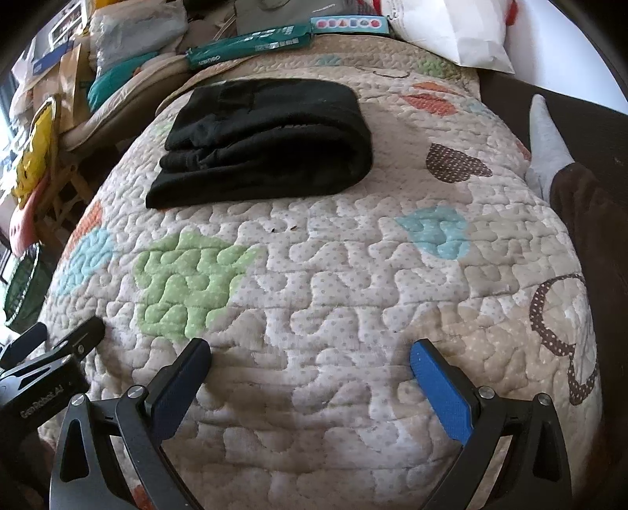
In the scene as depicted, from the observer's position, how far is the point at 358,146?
143 millimetres

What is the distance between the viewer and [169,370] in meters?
0.078

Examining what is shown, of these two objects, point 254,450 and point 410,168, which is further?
point 410,168

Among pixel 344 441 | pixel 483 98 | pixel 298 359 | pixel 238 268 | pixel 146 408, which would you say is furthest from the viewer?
pixel 483 98

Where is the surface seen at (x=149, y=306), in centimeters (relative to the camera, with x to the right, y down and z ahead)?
(-10.3, 2.3, 12.8)

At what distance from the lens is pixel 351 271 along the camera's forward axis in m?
0.136

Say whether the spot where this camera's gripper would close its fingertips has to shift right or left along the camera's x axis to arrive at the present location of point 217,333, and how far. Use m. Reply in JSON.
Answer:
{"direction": "left", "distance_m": 0.050}

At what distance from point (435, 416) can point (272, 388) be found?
0.076 meters

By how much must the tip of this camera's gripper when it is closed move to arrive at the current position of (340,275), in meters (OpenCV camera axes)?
(0.015, -0.034, 0.006)

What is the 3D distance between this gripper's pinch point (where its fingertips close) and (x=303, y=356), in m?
0.020

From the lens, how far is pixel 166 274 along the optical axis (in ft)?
0.463

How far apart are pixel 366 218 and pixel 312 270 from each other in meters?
0.056

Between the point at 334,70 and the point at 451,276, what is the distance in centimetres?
46.5

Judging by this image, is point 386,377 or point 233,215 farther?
point 233,215

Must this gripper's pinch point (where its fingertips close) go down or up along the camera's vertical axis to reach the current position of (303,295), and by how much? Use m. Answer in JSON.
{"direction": "up", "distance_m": 0.023}

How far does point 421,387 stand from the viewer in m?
0.090

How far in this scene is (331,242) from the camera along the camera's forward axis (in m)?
0.149

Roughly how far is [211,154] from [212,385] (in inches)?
6.24

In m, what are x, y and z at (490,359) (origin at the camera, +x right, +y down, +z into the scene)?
(0.093, 0.046, 0.092)

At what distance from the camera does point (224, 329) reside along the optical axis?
119 millimetres

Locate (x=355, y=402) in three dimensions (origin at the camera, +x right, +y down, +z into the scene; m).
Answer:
(0.020, 0.059, 0.095)

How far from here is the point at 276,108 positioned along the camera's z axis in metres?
0.155

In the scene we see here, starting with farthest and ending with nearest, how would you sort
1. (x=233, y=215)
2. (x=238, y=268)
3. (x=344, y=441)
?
(x=233, y=215) → (x=238, y=268) → (x=344, y=441)

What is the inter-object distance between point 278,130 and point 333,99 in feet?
0.217

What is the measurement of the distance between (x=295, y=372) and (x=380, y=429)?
0.156 ft

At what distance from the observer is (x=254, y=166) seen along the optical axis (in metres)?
0.159

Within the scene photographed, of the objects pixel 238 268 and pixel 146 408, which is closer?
pixel 146 408
